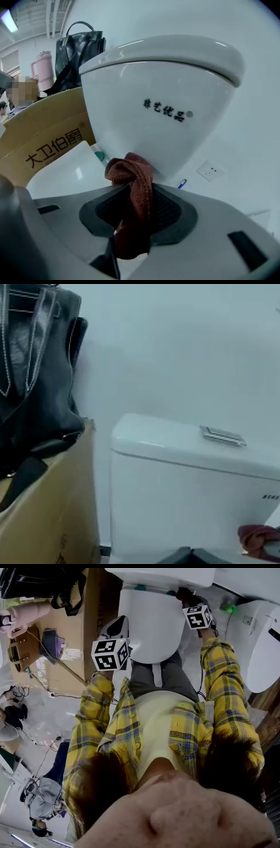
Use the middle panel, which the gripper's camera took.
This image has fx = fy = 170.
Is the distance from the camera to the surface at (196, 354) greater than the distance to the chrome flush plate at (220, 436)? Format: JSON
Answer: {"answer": true}
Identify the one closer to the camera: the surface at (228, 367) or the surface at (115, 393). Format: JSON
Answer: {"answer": "surface at (228, 367)"}
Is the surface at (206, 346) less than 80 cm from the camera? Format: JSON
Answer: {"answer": true}
